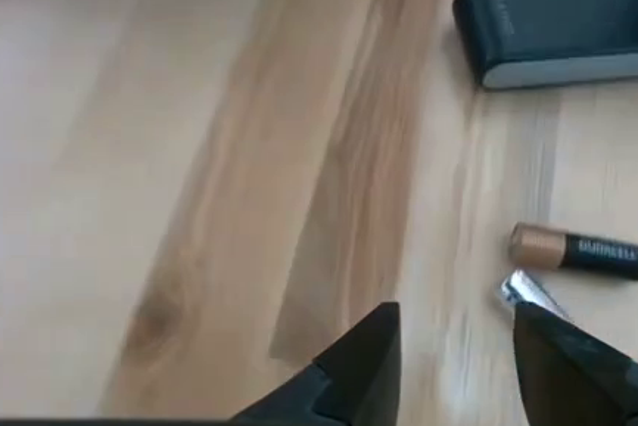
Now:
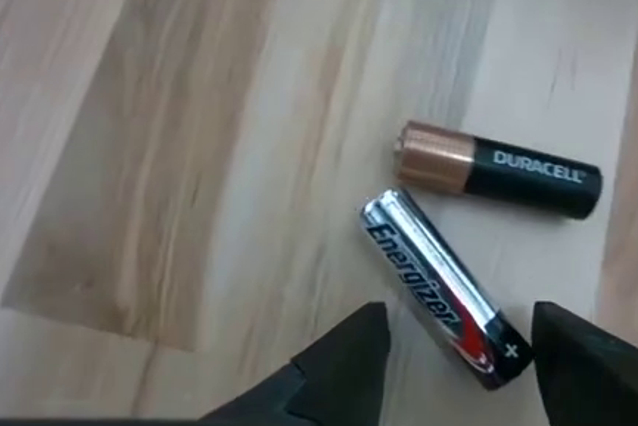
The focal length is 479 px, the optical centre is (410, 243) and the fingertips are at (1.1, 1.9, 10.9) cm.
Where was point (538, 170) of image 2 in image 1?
[608, 253]
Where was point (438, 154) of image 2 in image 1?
[542, 245]
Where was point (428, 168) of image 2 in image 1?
[537, 255]
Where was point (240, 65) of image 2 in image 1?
[401, 189]
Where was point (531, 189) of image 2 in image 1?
[603, 264]
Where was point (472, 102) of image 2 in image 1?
[551, 210]
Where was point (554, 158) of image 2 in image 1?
[618, 244]
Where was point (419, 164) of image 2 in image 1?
[530, 252]
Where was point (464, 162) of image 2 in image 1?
[560, 250]
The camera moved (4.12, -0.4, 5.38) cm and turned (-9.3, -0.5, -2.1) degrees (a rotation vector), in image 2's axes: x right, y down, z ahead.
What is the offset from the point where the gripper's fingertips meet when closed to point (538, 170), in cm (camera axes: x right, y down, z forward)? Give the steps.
Match in image 1: (608, 253)
Lens distortion: small
Corrected for the turn = (608, 253) rotated by (9.3, 0.5, 2.1) degrees = (616, 182)
Parallax in x = 616 − 538 = 78 px
Pixels from centre = 616 − 410 = 206 px
Depth = (focal length × move right − pixels from centre × move ahead) ÷ parallax = (479 × 4.12 − 206 × 5.38) ÷ 78 = (1973.48 − 1108.28) ÷ 78 = 865.2 ÷ 78 = 11.1 cm
Right of the camera = (x − centre x) × depth ÷ focal length = (538 − 410) × 11.1 ÷ 479 = 3.0 cm
Down from the camera = (y − centre y) × depth ÷ focal length = (170 − 243) × 11.1 ÷ 479 = -1.7 cm
Offset = (right, down, depth) − fingertips = (3.0, -1.7, 11.1) − (1.1, 1.9, 10.9) = (1.9, -3.6, 0.2) cm
If I closed now, would that point be between the fingertips? no
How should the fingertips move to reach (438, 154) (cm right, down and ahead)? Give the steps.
Match in image 1: (542, 245)
Lens distortion: small
Corrected for the turn = (542, 245) rotated by (9.3, 0.5, 2.1) degrees = (549, 172)
Parallax in x = 549 − 438 = 111 px
Pixels from centre = 549 − 410 = 139 px
Depth = (focal length × move right − pixels from centre × move ahead) ÷ parallax = (479 × 4.12 − 139 × 5.38) ÷ 111 = (1973.48 − 747.82) ÷ 111 = 1225.66 ÷ 111 = 11.0 cm
Right of the camera = (x − centre x) × depth ÷ focal length = (438 − 410) × 11.0 ÷ 479 = 0.6 cm
Down from the camera = (y − centre y) × depth ÷ focal length = (154 − 243) × 11.0 ÷ 479 = -2.0 cm
Offset = (right, down, depth) − fingertips = (0.6, -2.0, 11.0) − (1.1, 1.9, 10.9) = (-0.5, -3.9, 0.1) cm
If I closed now, would that point be between the fingertips? no
